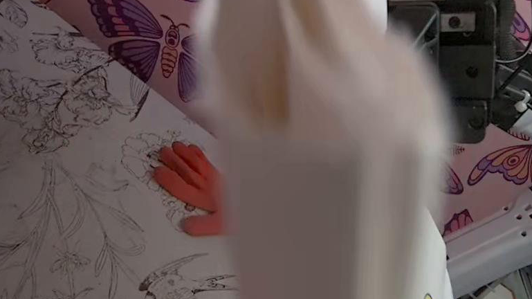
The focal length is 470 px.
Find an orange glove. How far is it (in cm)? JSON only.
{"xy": [187, 176], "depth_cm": 65.4}
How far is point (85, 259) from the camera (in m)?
0.489
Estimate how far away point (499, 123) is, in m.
0.354
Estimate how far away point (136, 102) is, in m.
0.727
